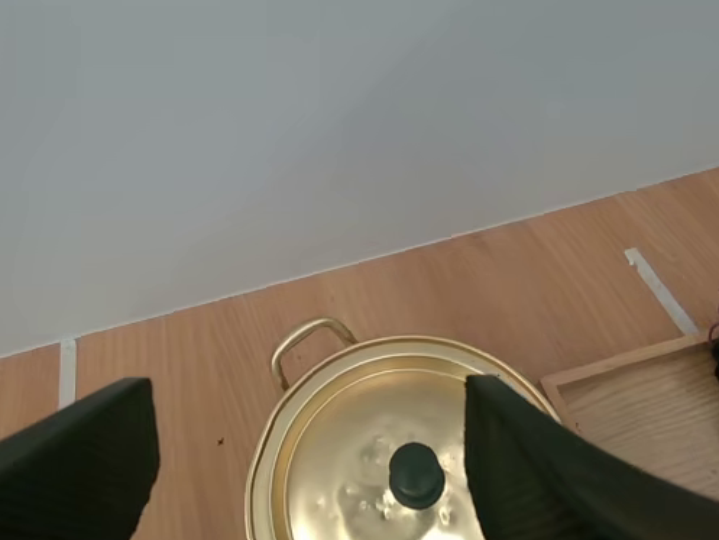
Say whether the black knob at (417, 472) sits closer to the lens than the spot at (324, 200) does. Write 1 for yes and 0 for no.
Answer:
1
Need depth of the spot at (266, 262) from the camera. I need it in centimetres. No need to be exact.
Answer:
44 centimetres
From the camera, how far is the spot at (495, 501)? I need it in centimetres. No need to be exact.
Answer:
10 centimetres
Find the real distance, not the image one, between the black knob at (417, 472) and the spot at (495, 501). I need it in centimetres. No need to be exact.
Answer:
18 centimetres
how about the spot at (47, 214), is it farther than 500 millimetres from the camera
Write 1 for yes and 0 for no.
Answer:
0
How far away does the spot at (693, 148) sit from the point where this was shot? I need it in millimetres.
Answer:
475 millimetres
